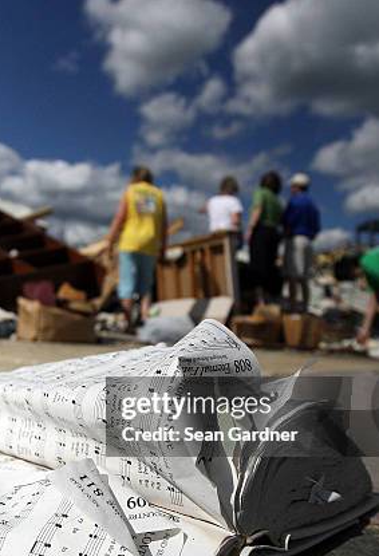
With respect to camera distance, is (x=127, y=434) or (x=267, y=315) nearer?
(x=127, y=434)

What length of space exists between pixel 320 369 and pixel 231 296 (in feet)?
7.49

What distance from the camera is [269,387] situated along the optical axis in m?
1.18

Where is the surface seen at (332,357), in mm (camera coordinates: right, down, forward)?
(1380, 764, 5534)

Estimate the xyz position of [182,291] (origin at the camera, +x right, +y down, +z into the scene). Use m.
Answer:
(-0.09, 0.17, 6.93)

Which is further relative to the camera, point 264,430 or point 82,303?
point 82,303

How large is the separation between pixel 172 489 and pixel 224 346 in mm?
291

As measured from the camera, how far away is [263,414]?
3.54 ft

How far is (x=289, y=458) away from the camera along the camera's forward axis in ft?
3.48

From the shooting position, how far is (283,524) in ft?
3.46

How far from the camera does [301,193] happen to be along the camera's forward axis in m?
6.45

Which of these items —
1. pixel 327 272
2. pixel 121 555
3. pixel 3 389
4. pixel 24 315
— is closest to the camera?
pixel 121 555

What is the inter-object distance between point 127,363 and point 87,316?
4536mm

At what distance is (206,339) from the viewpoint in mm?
1149

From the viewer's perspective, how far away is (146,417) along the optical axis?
1017mm

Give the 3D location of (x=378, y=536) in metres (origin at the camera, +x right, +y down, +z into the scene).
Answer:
(0.40, 0.55, 1.21)

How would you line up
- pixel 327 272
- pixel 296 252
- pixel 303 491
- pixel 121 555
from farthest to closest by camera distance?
pixel 327 272
pixel 296 252
pixel 303 491
pixel 121 555

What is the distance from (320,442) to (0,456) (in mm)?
749

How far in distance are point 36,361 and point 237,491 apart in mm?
3165

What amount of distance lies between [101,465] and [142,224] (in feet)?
15.3

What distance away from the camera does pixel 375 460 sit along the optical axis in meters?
1.76

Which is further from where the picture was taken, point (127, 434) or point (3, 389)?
point (3, 389)

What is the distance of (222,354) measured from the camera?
1102 millimetres
